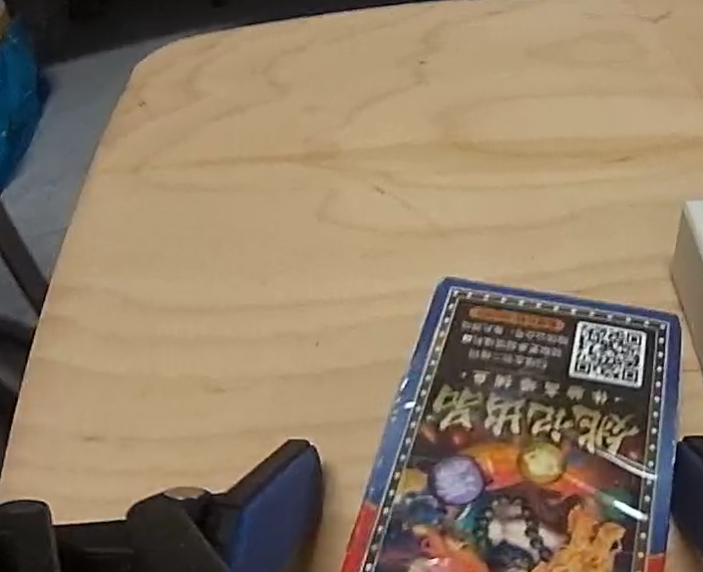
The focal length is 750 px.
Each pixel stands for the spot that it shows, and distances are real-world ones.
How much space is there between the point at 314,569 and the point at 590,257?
11.3 cm

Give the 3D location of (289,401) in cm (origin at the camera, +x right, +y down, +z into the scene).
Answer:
(-1.6, 2.8, 18.4)

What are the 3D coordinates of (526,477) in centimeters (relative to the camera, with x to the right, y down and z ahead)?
(3.3, 3.7, 13.7)

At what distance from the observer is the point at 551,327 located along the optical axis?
0.161 m

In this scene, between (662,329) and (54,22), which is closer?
(662,329)

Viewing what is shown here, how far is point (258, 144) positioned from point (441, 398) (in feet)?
0.463

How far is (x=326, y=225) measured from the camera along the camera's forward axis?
0.227 meters

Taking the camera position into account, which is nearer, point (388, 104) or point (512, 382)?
point (512, 382)

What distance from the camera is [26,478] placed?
17.9 centimetres

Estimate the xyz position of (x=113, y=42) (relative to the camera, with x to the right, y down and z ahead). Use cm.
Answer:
(-42.1, -40.8, 119.5)

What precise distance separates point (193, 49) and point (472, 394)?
23.4 centimetres

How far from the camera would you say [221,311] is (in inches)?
8.22

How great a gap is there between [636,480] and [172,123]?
21.6cm

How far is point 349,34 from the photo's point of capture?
308 millimetres

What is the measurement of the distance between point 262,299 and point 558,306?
8.4 centimetres

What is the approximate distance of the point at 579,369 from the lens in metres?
0.153

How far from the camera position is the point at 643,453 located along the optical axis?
13.6 cm

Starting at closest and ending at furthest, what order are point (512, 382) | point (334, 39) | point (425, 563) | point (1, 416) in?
1. point (425, 563)
2. point (512, 382)
3. point (334, 39)
4. point (1, 416)

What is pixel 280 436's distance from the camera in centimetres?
17.7

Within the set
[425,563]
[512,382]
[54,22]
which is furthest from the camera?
[54,22]

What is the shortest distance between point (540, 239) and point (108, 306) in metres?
0.129

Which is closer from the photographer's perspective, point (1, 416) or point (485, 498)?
point (485, 498)

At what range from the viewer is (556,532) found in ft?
0.422
